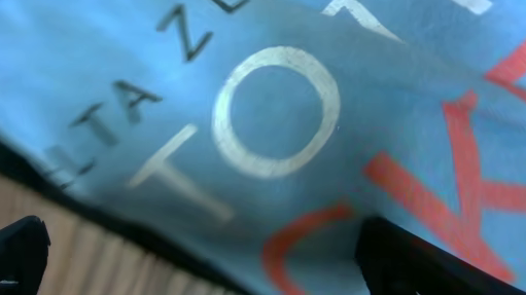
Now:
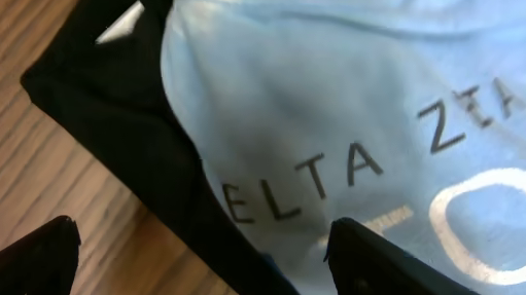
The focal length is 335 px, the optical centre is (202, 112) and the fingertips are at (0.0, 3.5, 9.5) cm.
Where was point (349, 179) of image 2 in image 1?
[131, 117]
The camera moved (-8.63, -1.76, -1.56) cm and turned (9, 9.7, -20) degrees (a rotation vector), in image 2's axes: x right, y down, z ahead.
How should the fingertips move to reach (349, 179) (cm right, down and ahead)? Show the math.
Match in image 1: (131, 117)
Lens distortion: small
With the camera's turn undone = (131, 117) rotated by (-9, -9.7, 20) degrees = (62, 134)
Parallax in x = 62 − 349 = -287 px
Pixels from centre = 62 − 202 = -140 px
Depth = (focal length × move right − pixels from centre × move ahead) / parallax = (335 × (-8.63) − (-140) × (-1.56)) / (-287) = (-2891.05 − 218.4) / (-287) = -3109.45 / (-287) = 10.8 cm
Right of the camera = (x − centre x) × depth / focal length = (349 − 202) × 10.8 / 335 = 4.7 cm
Down from the camera = (y − centre y) × depth / focal length = (179 − 112) × 10.8 / 335 = 2.2 cm
Offset = (right, down, depth) − fingertips = (4.7, 2.2, 10.8) − (0.0, 3.5, 9.5) = (4.7, -1.3, 1.3) cm
Would the fingertips close on that exact spot? no
